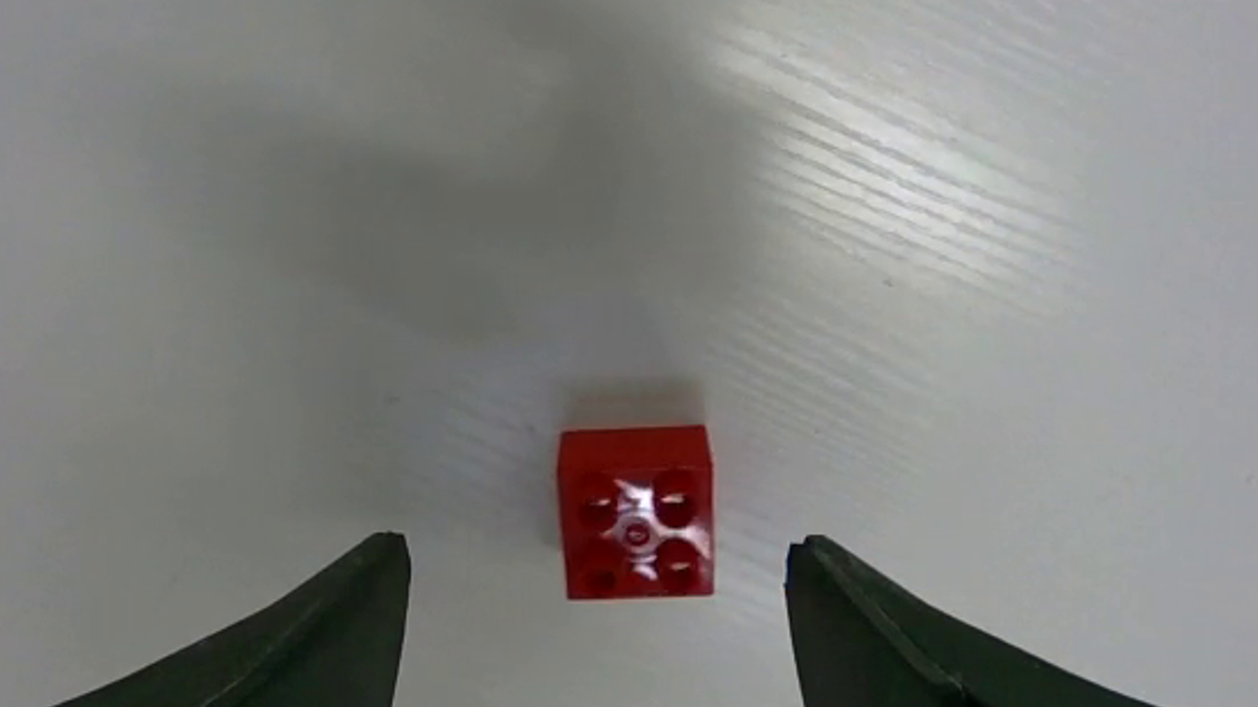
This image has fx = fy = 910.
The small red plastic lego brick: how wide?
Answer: I'd say 0.030 meters.
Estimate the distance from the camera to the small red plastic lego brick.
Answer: It's roughly 0.178 meters from the lens.
